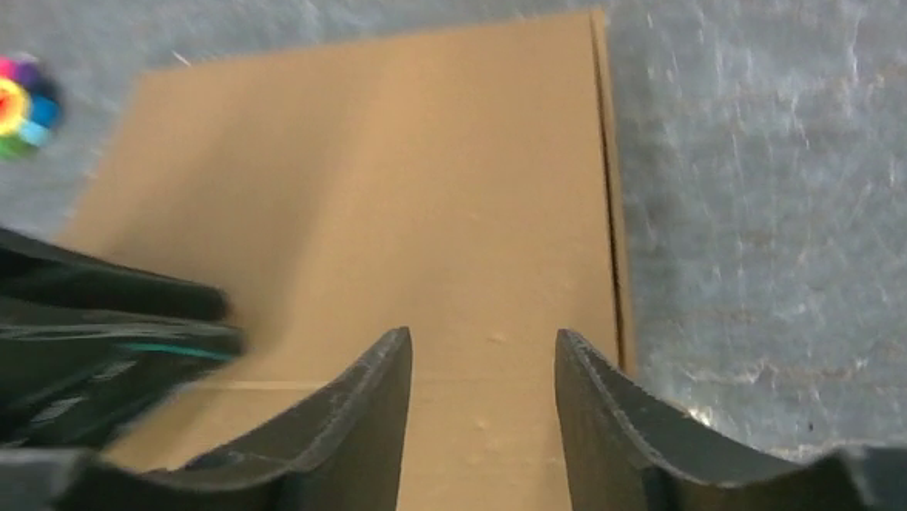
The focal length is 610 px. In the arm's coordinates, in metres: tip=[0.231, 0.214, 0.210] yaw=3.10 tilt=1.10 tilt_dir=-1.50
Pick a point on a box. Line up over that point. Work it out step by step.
Box: at (420, 181)
Spot straight below the gripper: (533, 360)
Error right in the picture ≈ -0.051 m
Error up in the picture ≈ 0.081 m
Picture right, in the arm's axes = (cos(yaw), sin(yaw)) = (cos(3.10), sin(3.10)) = (-0.999, 0.042)
Picture up, in the arm's axes = (-sin(yaw), cos(yaw)) = (-0.042, -0.999)
Move = error right × picture right + error up × picture up = -0.051 × (-0.999, 0.042) + 0.081 × (-0.042, -0.999) = (0.048, -0.083) m
Goal = tip + move = (0.231, 0.214) + (0.048, -0.083) = (0.279, 0.131) m
Distance to move = √(0.048² + (-0.083)²) = 0.096 m
Lined up to begin with (within 0.02 m)? 0.096 ≥ 0.02, so no
